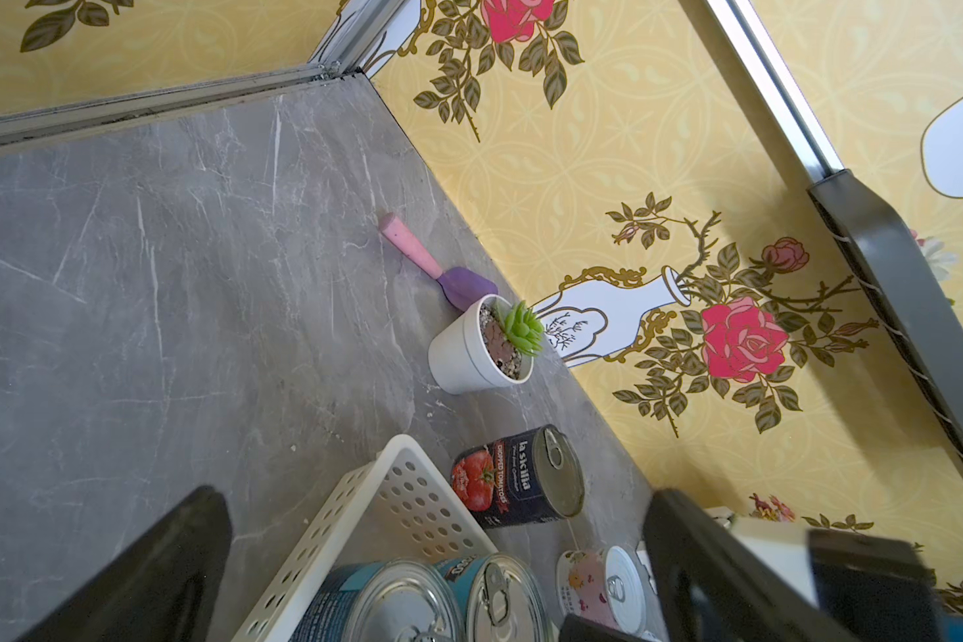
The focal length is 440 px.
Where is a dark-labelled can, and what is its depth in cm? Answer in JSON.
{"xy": [384, 616], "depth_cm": 23.3}
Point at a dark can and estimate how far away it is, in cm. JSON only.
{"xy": [516, 479], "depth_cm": 39.1}
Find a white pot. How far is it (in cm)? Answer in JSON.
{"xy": [463, 369], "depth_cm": 45.7}
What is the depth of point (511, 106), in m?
0.615
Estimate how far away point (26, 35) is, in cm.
30.3
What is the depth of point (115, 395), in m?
0.283
